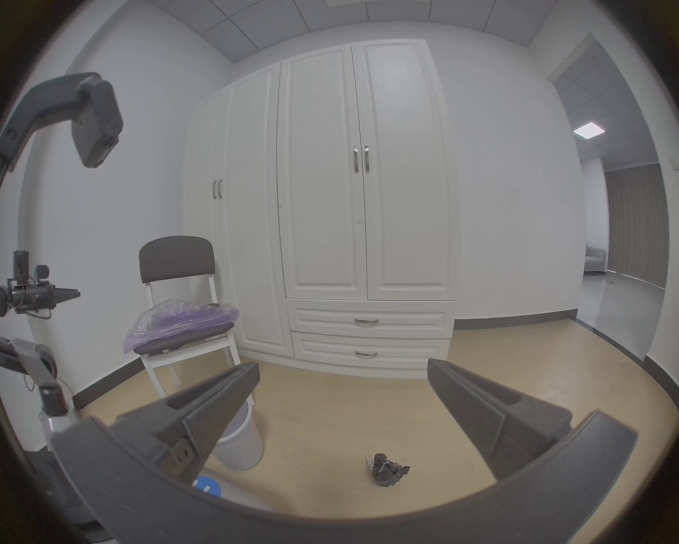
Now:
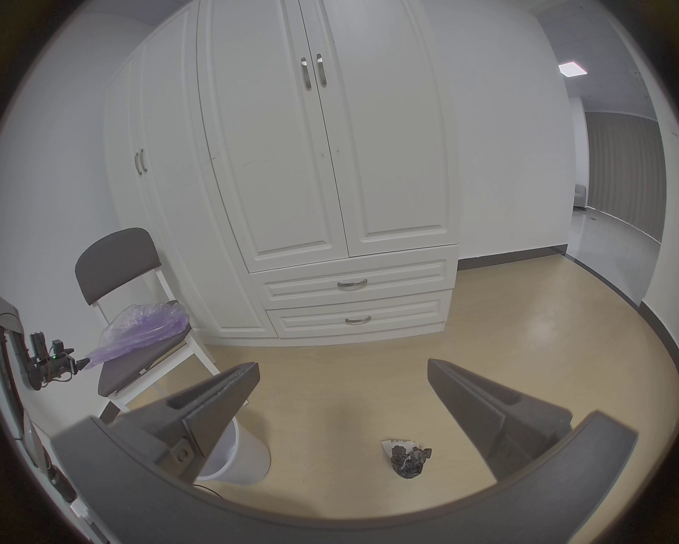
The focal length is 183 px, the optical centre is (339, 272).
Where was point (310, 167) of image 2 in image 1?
[349, 229]
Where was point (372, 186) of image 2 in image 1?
[392, 249]
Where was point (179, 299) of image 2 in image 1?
[219, 304]
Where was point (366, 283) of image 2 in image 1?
[377, 322]
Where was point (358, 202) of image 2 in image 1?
[380, 259]
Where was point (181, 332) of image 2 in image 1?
[225, 324]
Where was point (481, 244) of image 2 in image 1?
[489, 307]
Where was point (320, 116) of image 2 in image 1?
[362, 193]
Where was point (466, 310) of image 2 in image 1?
[466, 364]
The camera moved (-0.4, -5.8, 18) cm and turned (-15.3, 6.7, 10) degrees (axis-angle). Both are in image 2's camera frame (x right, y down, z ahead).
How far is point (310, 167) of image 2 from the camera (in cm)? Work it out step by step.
In image 1: (349, 229)
Lens distortion: too large to triangulate
Depth: about 49.8 cm
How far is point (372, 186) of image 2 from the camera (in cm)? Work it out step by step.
In image 1: (392, 249)
Lens distortion: small
Without the rotation = (392, 249) rotated by (15.3, -6.7, -10) degrees = (363, 190)
Disparity in x = 363 - 372 = -9 px, too small to triangulate
Depth: about 51.5 cm
